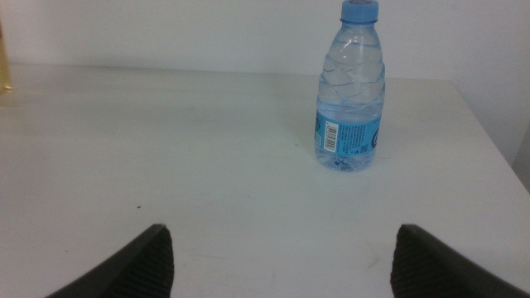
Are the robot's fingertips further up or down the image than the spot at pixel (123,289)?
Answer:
up
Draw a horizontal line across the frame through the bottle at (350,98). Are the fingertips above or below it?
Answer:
below
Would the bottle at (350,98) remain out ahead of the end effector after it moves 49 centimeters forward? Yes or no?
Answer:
no
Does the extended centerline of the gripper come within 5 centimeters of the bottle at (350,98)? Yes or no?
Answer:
no
